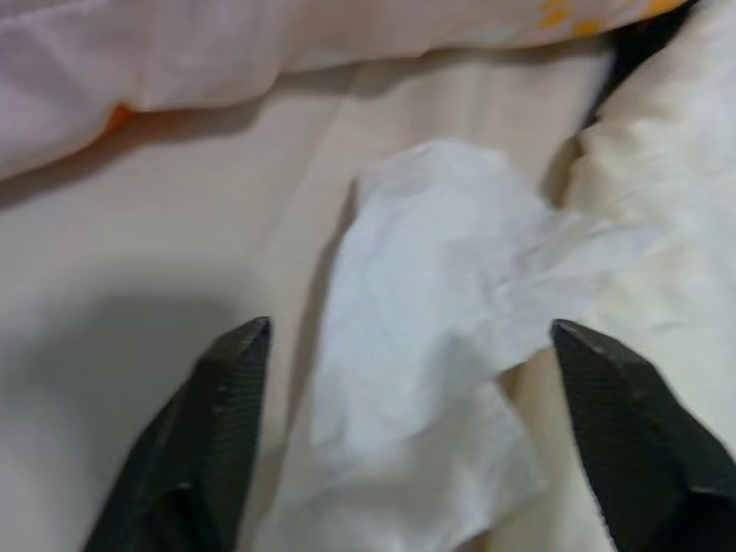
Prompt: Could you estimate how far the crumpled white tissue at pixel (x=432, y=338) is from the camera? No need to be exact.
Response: 156 mm

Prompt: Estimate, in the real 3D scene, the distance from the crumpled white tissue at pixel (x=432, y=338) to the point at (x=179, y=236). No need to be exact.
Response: 88 mm

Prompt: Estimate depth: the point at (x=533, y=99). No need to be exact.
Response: 242 mm

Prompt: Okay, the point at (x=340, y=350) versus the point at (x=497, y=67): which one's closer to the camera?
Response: the point at (x=340, y=350)

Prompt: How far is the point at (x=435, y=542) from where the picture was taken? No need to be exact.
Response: 145 mm

